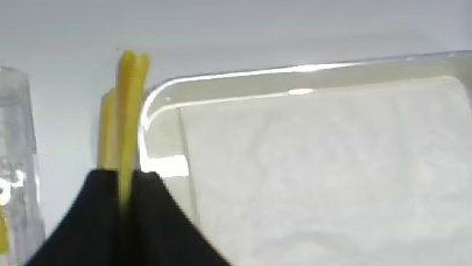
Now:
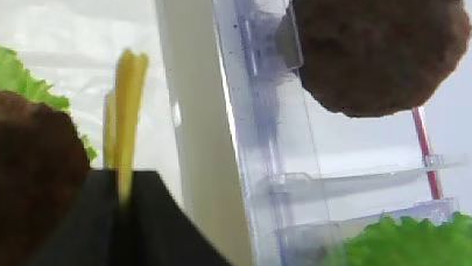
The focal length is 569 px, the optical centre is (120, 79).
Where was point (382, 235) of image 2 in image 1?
out of view
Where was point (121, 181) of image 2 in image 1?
on the gripper
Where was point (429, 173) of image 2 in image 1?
out of view
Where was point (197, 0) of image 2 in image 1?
out of view
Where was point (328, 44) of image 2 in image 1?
out of view
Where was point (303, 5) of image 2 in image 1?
out of view
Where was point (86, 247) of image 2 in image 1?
on the gripper
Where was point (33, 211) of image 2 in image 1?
out of view
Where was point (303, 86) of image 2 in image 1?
out of view
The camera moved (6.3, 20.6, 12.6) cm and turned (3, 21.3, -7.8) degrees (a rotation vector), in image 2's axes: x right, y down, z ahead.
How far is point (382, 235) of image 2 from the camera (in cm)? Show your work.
In image 1: out of view, so can't triangulate
Estimated depth: about 25.5 cm
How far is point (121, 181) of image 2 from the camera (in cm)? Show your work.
In image 1: it moves with the camera, so can't triangulate
Estimated depth: about 11.2 cm
